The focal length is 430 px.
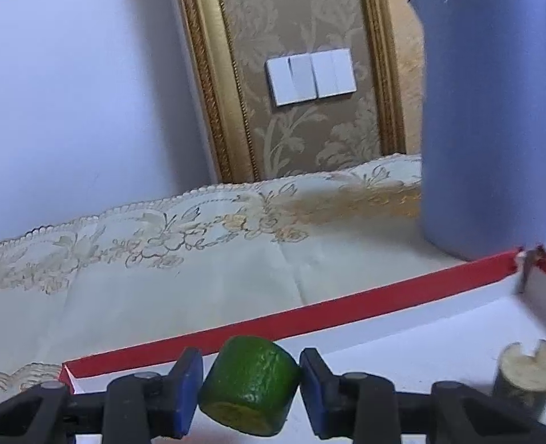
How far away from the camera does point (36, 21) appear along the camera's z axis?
660mm

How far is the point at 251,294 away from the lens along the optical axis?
327mm

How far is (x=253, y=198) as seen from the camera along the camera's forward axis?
1.680ft

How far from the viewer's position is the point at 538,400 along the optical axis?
0.16 meters

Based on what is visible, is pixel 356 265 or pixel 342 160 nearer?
pixel 356 265

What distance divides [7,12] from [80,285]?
628 millimetres

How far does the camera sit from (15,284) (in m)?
0.40

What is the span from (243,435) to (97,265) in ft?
0.89

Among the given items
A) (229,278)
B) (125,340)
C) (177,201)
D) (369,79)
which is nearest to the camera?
(125,340)

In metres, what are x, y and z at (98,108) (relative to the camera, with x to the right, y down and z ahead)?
(-0.334, -0.226, 0.760)

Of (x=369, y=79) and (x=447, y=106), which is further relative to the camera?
(x=369, y=79)

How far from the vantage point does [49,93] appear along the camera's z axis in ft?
2.35

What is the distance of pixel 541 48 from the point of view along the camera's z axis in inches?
9.41

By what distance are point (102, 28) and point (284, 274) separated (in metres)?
0.65

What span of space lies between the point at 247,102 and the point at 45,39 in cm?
41.6

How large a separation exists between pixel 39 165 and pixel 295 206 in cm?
57.5

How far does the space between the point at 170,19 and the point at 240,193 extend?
44.7cm

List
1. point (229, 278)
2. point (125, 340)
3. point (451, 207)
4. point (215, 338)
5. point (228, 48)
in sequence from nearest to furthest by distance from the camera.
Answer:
point (215, 338) → point (125, 340) → point (451, 207) → point (229, 278) → point (228, 48)

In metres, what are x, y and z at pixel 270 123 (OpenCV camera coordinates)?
(-0.003, -0.186, 0.790)

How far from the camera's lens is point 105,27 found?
71.0cm

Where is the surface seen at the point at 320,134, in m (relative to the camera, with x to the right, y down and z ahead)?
(0.095, -0.174, 0.830)

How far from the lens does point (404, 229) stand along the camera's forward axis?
1.259 ft

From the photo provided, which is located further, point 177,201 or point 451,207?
point 177,201
